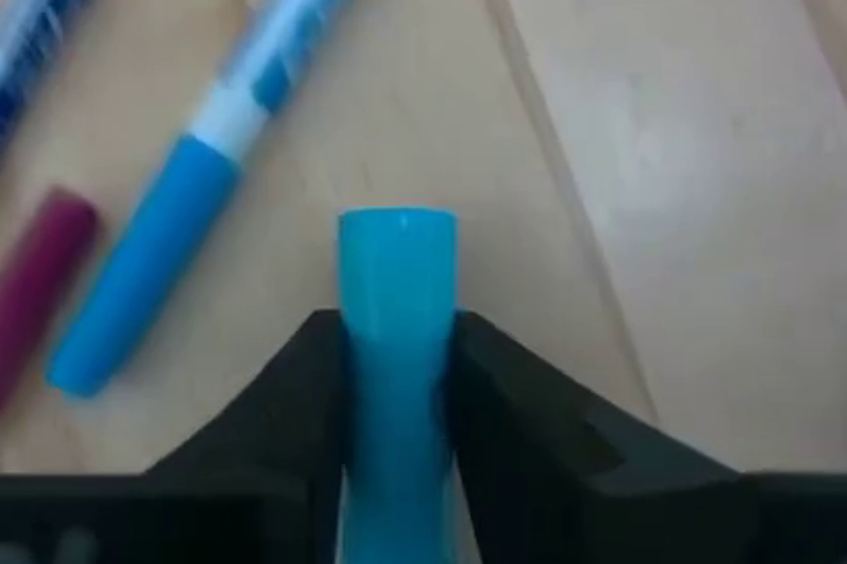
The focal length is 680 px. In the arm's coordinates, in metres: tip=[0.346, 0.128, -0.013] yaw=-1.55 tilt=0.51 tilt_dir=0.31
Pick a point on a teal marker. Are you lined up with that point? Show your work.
Teal marker: at (396, 290)
Going straight down, the gripper lands at: (395, 331)
Gap right in the image ≈ 0.002 m
Gap up in the image ≈ 0.006 m
Image right, in the arm's axes = (cos(yaw), sin(yaw)) = (cos(-1.55), sin(-1.55)) = (0.021, -1.000)
Image up, in the arm's axes = (-sin(yaw), cos(yaw)) = (1.000, 0.021)
Move = gap right * image right + gap up * image up = 0.002 * (0.021, -1.000) + 0.006 * (1.000, 0.021) = (0.006, -0.002) m
New position = tip + move = (0.346, 0.128) + (0.006, -0.002) = (0.352, 0.126) m
Distance to move = sqrt(0.006^2 + (-0.002)^2) = 0.006 m
Lined up (within 0.02 m)? 0.006 < 0.02, so yes
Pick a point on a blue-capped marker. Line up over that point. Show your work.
Blue-capped marker: at (152, 290)
Going straight down, the gripper lands at: (395, 331)
Gap right in the image ≈ -0.038 m
Gap up in the image ≈ 0.007 m
Image right, in the arm's axes = (cos(yaw), sin(yaw)) = (cos(-1.55), sin(-1.55)) = (0.021, -1.000)
Image up, in the arm's axes = (-sin(yaw), cos(yaw)) = (1.000, 0.021)
Move = gap right * image right + gap up * image up = -0.038 * (0.021, -1.000) + 0.007 * (1.000, 0.021) = (0.006, 0.038) m
New position = tip + move = (0.346, 0.128) + (0.006, 0.038) = (0.352, 0.166) m
Distance to move = sqrt(0.006^2 + 0.038^2) = 0.038 m
Lined up to begin with (within 0.02 m)? 0.038 >= 0.02, so no
